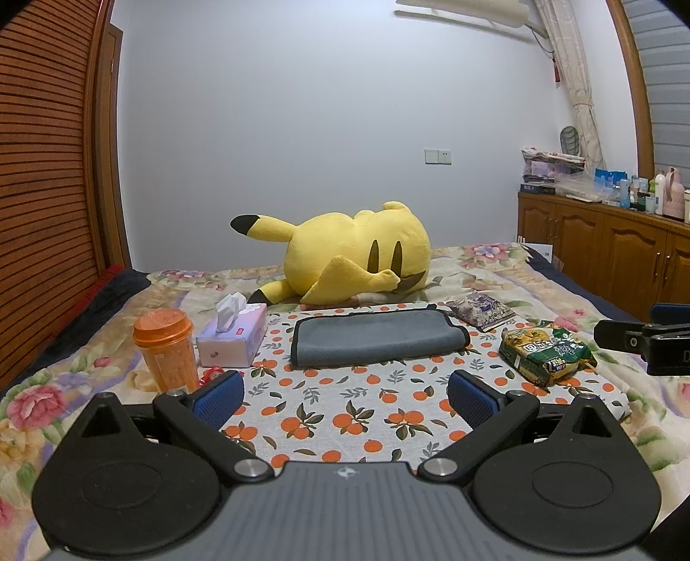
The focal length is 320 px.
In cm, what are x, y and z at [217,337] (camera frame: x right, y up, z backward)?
(-21.0, -6.2, -48.6)

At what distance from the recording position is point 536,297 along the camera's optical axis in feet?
2.533

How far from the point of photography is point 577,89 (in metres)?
1.255

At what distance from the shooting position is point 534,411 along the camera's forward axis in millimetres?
82

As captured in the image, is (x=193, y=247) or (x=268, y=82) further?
(x=193, y=247)

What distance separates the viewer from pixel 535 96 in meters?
1.629

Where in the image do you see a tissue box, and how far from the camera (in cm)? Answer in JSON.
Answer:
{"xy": [233, 337], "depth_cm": 48.7}

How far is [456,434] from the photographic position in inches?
13.30

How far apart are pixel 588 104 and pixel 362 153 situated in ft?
4.916

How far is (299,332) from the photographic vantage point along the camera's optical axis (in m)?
0.596

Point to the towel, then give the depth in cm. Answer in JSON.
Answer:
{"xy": [375, 339], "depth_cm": 54.2}

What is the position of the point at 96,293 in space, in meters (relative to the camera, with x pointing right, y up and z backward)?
(-0.701, 0.014, -0.693)

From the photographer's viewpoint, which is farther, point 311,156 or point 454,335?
point 311,156

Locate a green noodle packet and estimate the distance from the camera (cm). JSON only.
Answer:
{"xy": [546, 354], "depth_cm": 41.6}

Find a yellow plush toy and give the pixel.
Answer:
(345, 255)

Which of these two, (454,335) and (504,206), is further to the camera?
(504,206)

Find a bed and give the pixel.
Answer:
(52, 371)

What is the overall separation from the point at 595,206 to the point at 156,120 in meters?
2.475

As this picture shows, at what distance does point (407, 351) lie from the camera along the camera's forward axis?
0.511 m

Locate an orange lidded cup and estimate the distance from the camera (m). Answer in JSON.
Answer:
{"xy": [166, 350], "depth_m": 0.335}

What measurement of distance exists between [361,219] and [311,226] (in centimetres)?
13.8

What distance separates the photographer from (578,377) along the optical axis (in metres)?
0.404

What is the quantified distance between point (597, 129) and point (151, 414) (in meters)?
2.242
